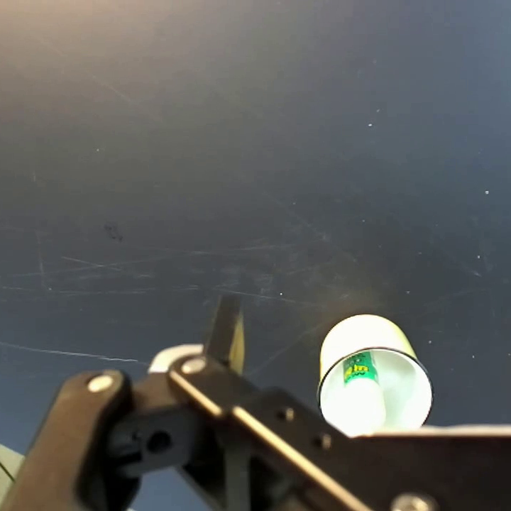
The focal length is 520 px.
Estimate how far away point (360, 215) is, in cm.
47.3
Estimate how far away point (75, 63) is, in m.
0.446
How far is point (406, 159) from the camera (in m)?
0.459
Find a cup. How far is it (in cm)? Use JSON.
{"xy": [370, 330], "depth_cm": 45.9}
